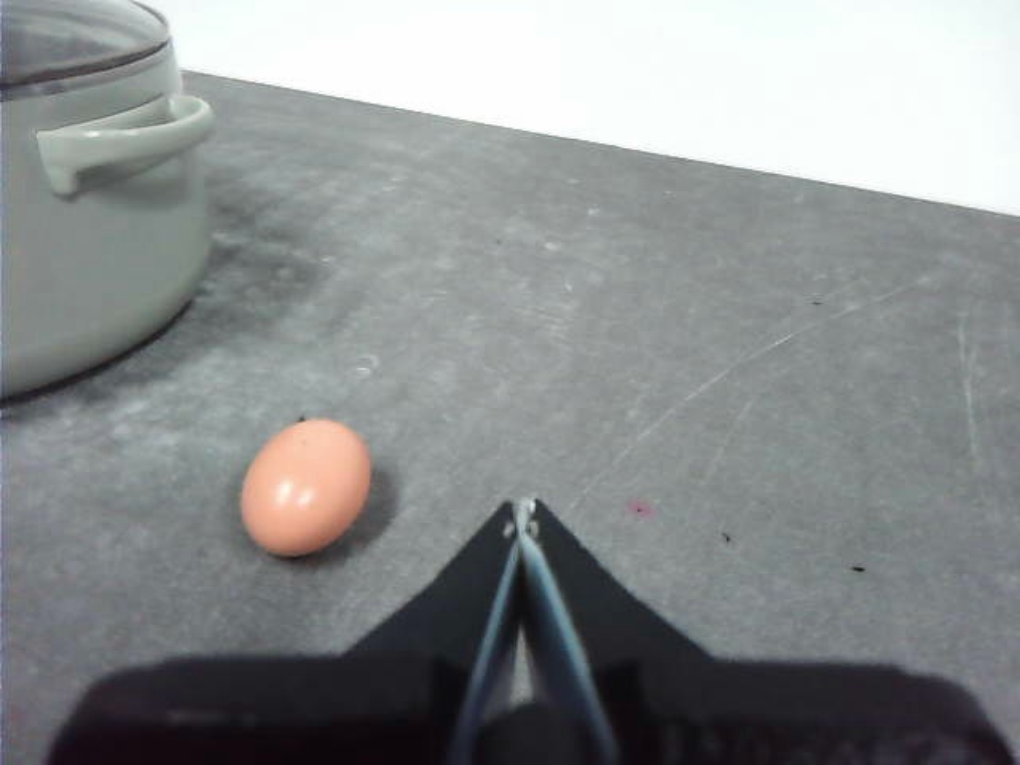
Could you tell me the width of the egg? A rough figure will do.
0.04 m
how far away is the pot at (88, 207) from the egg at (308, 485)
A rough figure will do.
0.15 m
